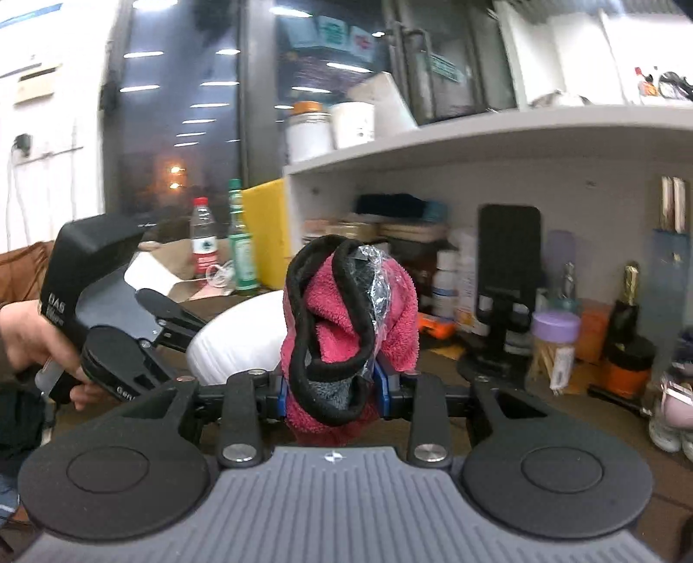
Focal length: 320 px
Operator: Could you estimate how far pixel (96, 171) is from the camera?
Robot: Close to 718 millimetres.
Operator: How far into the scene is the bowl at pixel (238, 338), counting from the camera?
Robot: I'd estimate 203 millimetres.
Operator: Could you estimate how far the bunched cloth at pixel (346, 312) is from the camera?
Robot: Estimated at 114 millimetres.
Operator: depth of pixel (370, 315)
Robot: Looks like 115 millimetres.
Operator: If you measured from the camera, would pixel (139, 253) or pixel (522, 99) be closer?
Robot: Pixel (139, 253) is nearer the lens.
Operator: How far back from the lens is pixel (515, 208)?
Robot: 249 millimetres or so.
